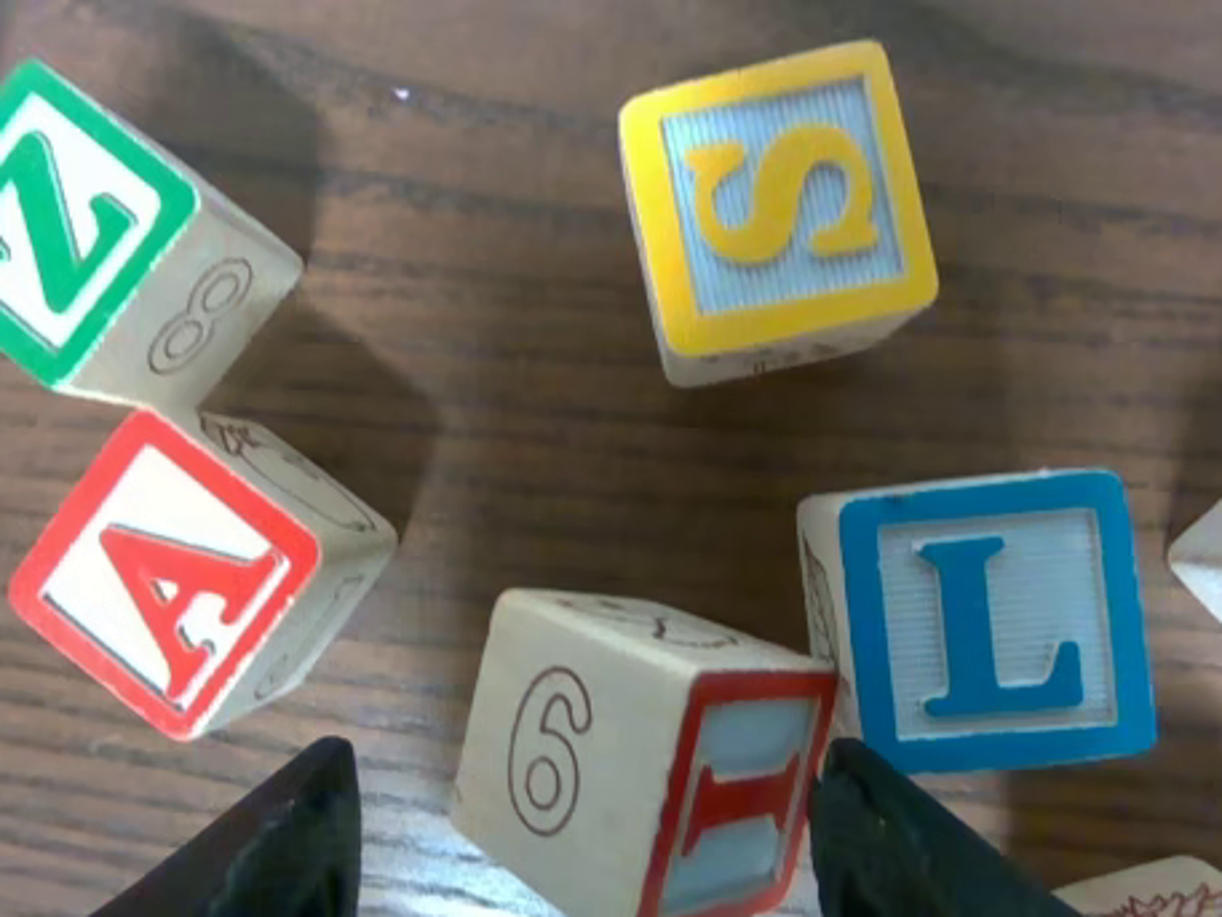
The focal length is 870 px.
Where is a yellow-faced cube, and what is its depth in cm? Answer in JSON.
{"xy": [771, 177], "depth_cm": 9.4}
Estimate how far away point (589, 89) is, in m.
0.126
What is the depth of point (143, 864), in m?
0.130
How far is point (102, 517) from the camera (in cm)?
10.0
